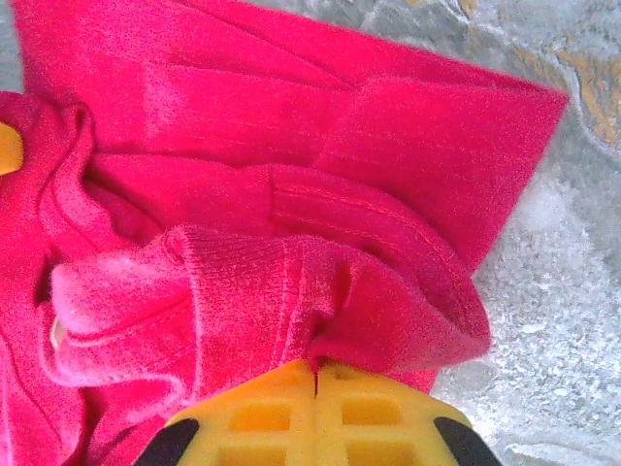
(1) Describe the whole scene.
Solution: Bright pinkish-red cloth lies folded and bunched up on a grey, stone-like surface with a few tan patches. Yellow gripper fingers reach in from the bottom edge and meet at the cloth. Part of another yellow object shows at the left edge.
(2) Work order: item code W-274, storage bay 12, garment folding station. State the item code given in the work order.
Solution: The item code in the work order is W-274.
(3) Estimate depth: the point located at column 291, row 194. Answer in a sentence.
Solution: From the viewpoint of this photo, the point located at column 291, row 194 is 4.6 in away.
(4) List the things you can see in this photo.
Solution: I can see bright pinkish-red fabric, yellow gripper fingers with black parts, and a grey mottled surface.
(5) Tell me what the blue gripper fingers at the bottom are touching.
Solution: The gripper fingers at the bottom are yellow, not blue, and they are touching the pinkish-red cloth.
